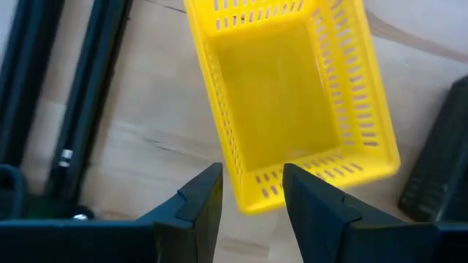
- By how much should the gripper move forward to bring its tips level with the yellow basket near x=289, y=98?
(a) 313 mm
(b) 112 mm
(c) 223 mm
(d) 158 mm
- (b)
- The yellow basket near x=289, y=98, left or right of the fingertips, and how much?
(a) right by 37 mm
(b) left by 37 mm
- (a)
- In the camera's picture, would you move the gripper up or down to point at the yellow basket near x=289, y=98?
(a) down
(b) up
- (b)
